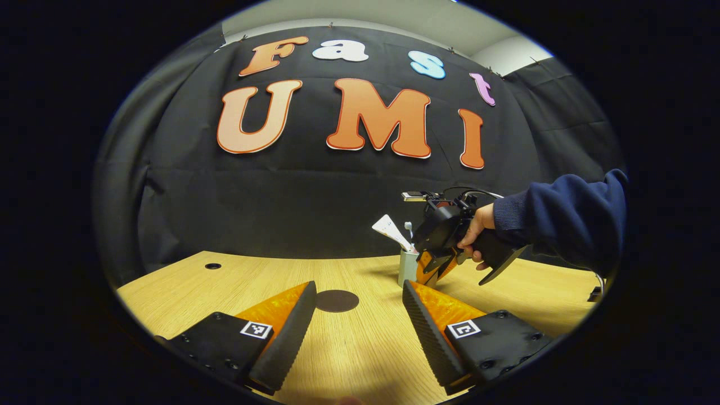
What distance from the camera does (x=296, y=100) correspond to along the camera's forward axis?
448mm

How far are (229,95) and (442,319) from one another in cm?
78.5

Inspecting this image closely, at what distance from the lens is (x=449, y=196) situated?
63.9cm

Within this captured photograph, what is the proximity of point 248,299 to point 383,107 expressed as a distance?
710mm

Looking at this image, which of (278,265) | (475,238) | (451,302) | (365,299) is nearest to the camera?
(451,302)

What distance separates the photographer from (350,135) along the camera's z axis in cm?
50.4

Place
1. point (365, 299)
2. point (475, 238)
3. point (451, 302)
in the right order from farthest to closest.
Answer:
point (365, 299) → point (475, 238) → point (451, 302)

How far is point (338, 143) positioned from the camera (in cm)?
50.2

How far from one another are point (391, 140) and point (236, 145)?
0.49m

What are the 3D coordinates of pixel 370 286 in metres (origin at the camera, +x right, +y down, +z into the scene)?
(0.028, 0.224, 0.405)

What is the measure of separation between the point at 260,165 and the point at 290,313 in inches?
19.57

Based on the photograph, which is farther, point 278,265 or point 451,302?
point 278,265

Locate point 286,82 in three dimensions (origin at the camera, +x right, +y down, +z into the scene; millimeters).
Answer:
(-239, -462, 424)

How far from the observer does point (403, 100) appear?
51.4 centimetres

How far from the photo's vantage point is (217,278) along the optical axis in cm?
32.3

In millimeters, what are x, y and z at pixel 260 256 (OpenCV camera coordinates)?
(-333, 194, 520)

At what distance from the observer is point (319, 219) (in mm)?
540

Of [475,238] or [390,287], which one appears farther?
[390,287]

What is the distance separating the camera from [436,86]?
1.735 ft

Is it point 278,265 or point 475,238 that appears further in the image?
point 278,265

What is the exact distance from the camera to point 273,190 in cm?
48.9

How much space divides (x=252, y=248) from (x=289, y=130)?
0.44 m

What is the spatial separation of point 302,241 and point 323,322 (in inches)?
13.03
